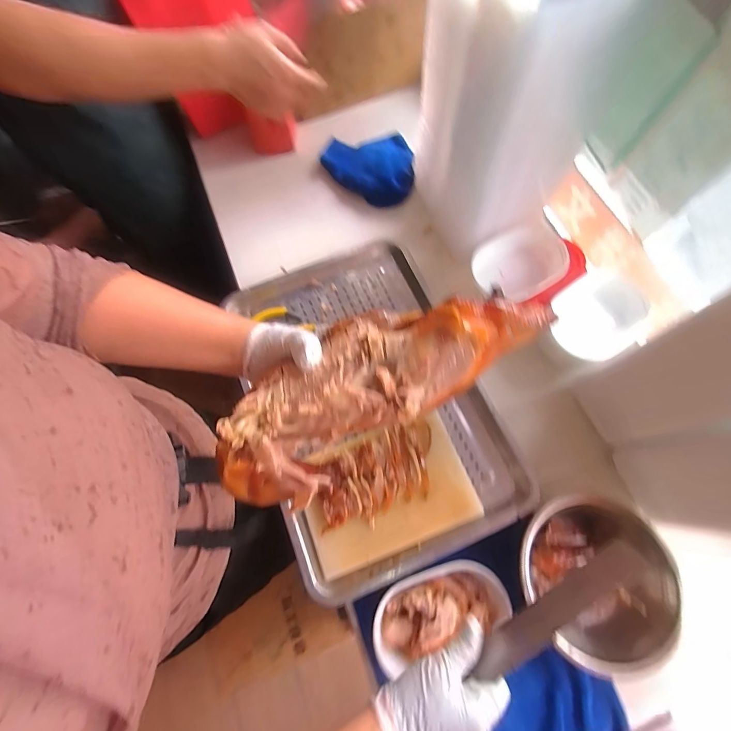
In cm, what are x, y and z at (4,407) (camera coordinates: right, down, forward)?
(-18.3, 2.1, 17.5)

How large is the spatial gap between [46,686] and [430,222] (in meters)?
0.710

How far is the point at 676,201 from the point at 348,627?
1.323 meters

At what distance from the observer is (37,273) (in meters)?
0.274

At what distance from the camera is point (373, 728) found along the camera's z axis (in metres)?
0.307

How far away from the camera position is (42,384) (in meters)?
0.193

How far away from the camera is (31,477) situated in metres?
0.177

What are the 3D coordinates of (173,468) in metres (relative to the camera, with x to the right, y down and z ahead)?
(-0.176, 0.095, 0.318)

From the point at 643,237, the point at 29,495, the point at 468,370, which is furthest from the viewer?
the point at 643,237

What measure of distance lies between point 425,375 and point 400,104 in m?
0.807

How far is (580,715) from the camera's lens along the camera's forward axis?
1.405ft

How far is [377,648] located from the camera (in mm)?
425

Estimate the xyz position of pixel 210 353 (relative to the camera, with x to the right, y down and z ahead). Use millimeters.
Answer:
(-156, -12, 348)

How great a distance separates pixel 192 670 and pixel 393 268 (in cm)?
129.1

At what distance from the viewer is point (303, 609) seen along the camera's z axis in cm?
114.3

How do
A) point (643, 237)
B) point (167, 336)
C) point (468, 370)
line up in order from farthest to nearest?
point (643, 237), point (167, 336), point (468, 370)

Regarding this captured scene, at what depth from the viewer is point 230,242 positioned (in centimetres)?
73.1

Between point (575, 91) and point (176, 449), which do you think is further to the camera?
point (575, 91)

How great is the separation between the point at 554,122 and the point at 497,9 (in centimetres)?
15.0

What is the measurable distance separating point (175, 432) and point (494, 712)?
0.401 meters

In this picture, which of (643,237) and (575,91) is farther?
(643,237)

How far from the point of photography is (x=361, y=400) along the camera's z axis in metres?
0.266

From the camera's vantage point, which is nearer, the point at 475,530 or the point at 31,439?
the point at 31,439
